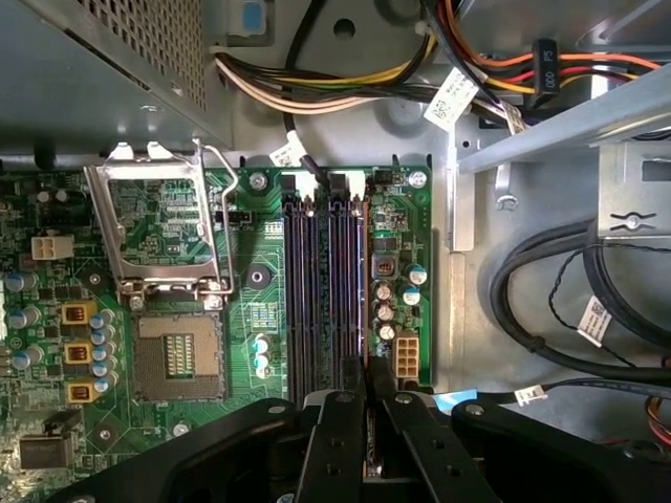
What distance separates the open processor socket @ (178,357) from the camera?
~19.4 centimeters.
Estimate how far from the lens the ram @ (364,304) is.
~18.3 centimeters.
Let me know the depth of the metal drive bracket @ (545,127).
~11.3 centimeters.
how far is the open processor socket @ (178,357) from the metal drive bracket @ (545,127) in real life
~17.5 centimeters.
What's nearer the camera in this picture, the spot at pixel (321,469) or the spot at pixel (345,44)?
The spot at pixel (321,469).
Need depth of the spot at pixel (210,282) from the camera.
~18.6 centimeters.
